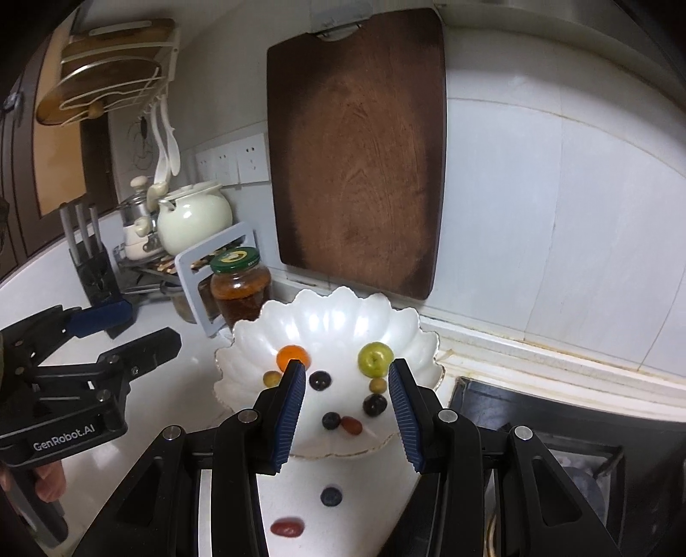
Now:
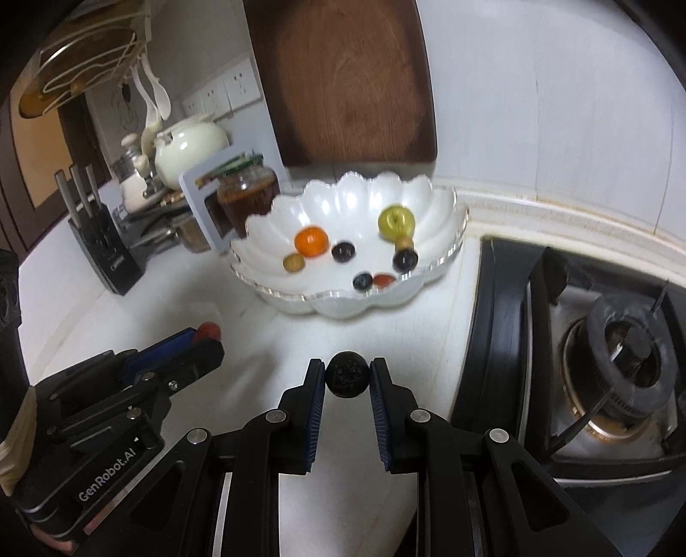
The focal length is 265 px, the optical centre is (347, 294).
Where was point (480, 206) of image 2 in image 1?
[464, 342]
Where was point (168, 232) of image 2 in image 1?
[162, 292]
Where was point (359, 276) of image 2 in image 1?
[328, 415]
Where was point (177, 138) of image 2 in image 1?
[180, 208]
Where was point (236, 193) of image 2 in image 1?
[229, 290]
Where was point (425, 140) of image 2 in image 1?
[422, 277]
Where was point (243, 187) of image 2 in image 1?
[236, 286]
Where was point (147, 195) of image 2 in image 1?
[147, 249]
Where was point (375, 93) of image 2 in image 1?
[381, 216]
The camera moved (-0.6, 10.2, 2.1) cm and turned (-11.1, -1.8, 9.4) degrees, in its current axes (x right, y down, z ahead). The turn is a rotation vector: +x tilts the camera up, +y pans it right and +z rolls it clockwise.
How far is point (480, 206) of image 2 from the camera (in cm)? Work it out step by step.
In image 1: (464, 342)
Lens distortion: too large to triangulate
Depth ≈ 34.5 cm
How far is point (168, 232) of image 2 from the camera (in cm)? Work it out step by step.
In image 1: (162, 292)
Lens distortion: too large to triangulate
Depth ≈ 49.9 cm
